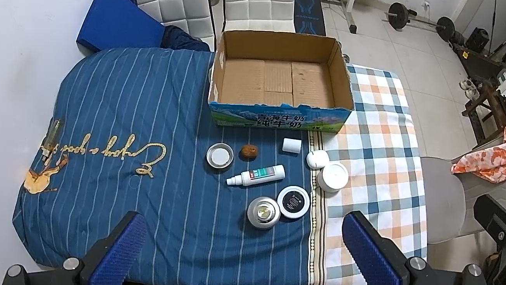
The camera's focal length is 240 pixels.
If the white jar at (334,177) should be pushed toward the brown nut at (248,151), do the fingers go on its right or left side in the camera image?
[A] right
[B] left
A

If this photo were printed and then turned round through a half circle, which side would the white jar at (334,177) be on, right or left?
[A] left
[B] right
A

